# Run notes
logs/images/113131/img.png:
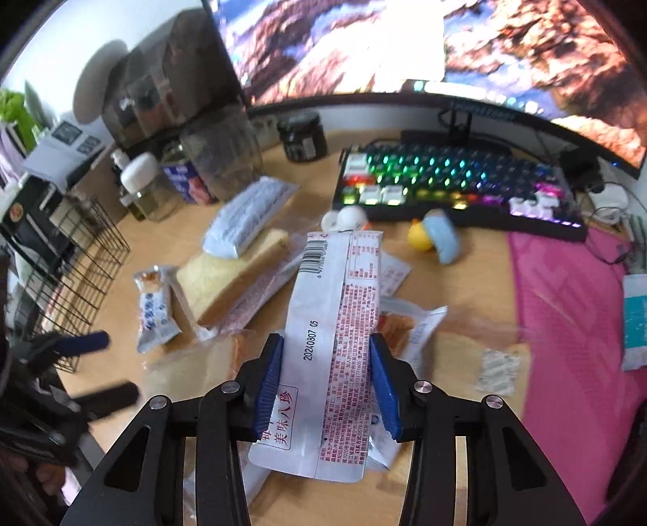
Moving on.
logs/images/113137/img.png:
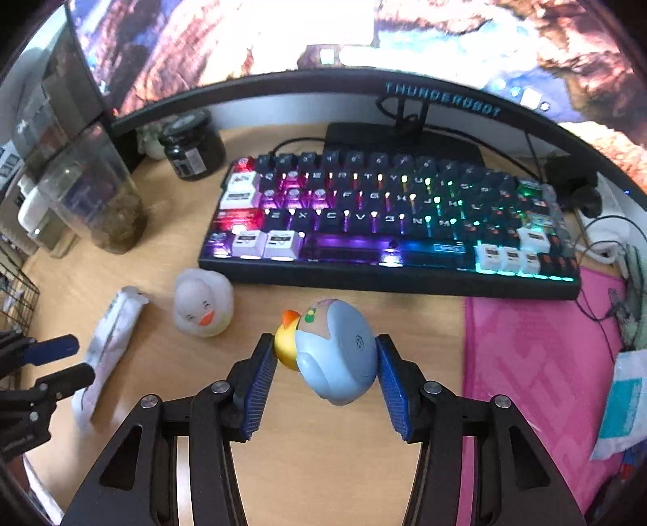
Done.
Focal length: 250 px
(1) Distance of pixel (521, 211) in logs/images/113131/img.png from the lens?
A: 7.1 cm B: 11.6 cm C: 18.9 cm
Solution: C
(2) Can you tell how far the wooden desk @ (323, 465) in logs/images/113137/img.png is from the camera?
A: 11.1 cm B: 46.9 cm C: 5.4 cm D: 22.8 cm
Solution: A
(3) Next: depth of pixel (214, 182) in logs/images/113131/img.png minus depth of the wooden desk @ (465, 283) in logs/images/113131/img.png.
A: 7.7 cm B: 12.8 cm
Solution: A
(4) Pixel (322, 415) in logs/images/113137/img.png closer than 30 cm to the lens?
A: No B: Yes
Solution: B
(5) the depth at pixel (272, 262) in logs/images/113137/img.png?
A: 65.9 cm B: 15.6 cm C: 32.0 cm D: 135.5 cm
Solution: B
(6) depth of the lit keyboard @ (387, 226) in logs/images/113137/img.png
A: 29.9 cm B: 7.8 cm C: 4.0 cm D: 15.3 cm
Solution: D
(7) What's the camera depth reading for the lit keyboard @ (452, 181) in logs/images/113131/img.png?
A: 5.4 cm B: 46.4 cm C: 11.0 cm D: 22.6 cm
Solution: D
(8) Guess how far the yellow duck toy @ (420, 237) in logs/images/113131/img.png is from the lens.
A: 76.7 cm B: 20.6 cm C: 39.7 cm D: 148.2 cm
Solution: B
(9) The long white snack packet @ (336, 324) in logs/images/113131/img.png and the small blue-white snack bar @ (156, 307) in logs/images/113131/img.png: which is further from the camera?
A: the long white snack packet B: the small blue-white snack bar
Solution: B
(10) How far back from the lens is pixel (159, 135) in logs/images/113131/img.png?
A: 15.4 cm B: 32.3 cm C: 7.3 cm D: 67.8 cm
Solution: B
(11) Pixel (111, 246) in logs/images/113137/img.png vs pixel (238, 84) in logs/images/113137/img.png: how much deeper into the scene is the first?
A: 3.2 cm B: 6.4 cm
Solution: B
